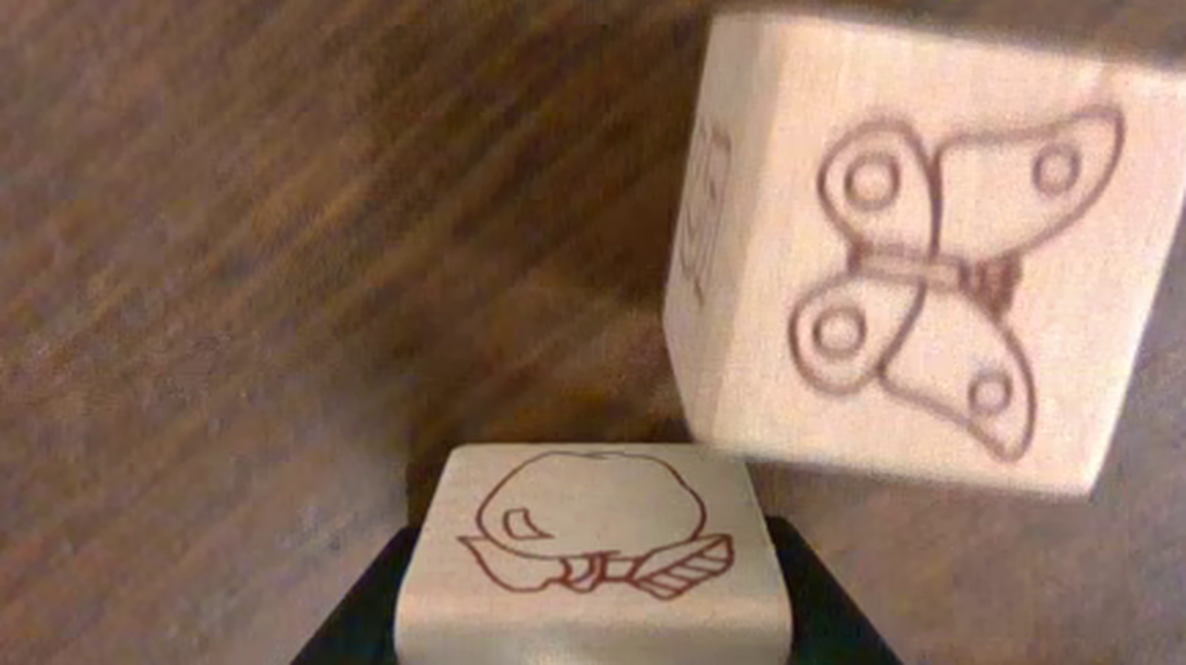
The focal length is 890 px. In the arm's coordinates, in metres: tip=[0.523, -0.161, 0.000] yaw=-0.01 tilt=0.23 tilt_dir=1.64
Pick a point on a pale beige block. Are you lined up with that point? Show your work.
Pale beige block: pixel (590, 581)
Where the gripper would land: (596, 571)
Gap right in the image ≈ 0.000 m
Gap up in the image ≈ 0.013 m
Image right, in the arm's axes = (cos(yaw), sin(yaw)) = (cos(-0.01), sin(-0.01)) = (1.000, -0.010)
Image up, in the arm's axes = (-sin(yaw), cos(yaw)) = (0.010, 1.000)
Move = gap right * image right + gap up * image up = 0.000 * (1.000, -0.010) + 0.013 * (0.010, 1.000) = (0.000, 0.013) m
Goal = tip + move = (0.523, -0.161) + (0.000, 0.013) = (0.523, -0.148) m
Distance to move = sqrt(0.000^2 + 0.013^2) = 0.013 m
Lined up (within 0.02 m)? 0.013 < 0.02, so yes
